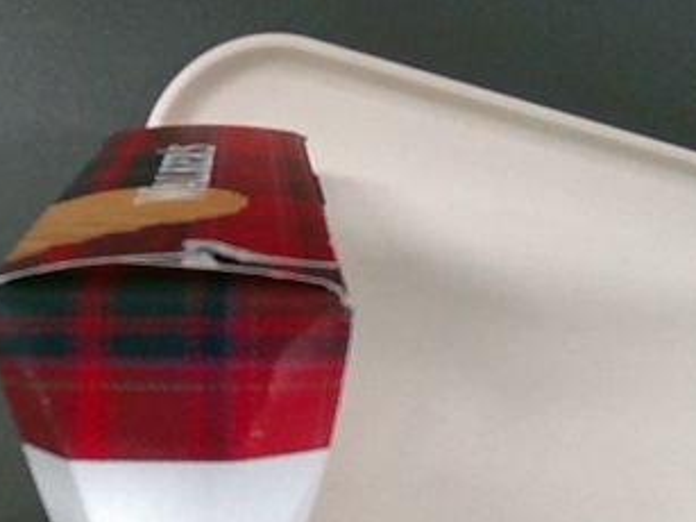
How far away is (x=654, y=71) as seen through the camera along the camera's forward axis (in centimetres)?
26.1

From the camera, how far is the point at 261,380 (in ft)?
0.316

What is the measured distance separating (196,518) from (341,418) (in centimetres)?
15.5

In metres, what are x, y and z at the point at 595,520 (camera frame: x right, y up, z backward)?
(0.076, -0.081, -0.275)

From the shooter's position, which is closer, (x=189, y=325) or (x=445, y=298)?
(x=189, y=325)

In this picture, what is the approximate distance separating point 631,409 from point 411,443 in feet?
0.228

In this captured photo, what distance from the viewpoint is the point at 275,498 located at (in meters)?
0.101

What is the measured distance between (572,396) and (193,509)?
0.191m

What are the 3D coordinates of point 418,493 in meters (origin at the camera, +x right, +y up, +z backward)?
(0.021, -0.069, -0.259)

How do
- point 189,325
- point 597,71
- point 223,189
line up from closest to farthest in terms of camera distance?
point 189,325 → point 223,189 → point 597,71

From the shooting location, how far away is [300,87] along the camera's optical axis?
23.5 centimetres

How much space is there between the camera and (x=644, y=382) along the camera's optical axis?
0.896 feet

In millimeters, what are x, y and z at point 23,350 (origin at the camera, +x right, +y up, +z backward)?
(-36, -10, -95)

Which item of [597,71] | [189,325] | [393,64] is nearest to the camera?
[189,325]

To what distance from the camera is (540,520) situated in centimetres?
27.1

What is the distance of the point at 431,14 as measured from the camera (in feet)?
0.796

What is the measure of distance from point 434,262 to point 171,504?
16.3cm

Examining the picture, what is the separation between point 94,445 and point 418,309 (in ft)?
0.539

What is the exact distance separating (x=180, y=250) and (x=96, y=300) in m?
0.011

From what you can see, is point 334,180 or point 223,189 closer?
point 223,189

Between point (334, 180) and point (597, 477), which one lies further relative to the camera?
point (597, 477)

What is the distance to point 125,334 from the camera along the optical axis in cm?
9.4

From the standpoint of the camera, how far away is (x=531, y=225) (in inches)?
10.12
